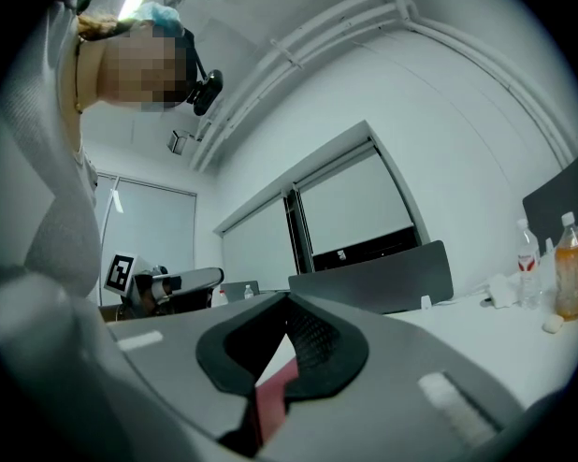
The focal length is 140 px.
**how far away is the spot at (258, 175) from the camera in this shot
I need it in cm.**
126 centimetres

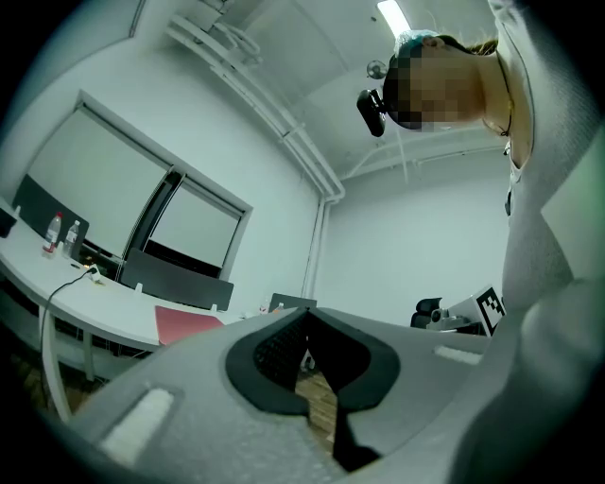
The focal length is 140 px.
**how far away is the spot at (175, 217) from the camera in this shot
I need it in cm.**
95 centimetres

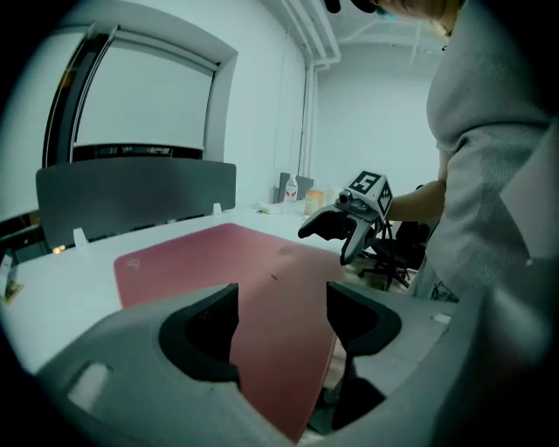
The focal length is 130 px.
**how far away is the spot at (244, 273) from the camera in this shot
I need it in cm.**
24 centimetres

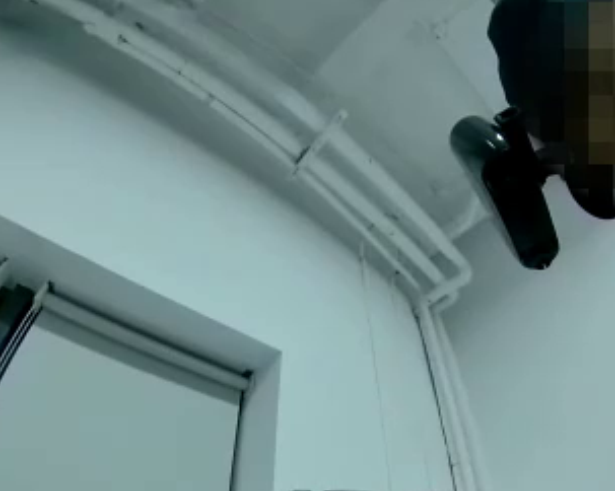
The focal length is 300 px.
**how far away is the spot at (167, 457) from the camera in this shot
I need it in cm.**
62 centimetres

